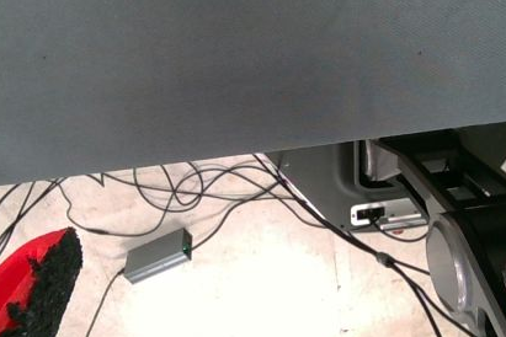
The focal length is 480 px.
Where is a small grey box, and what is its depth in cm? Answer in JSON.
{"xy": [164, 252], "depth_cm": 139.1}
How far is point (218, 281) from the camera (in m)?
1.563
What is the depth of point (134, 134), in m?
0.218
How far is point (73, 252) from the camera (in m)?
0.093
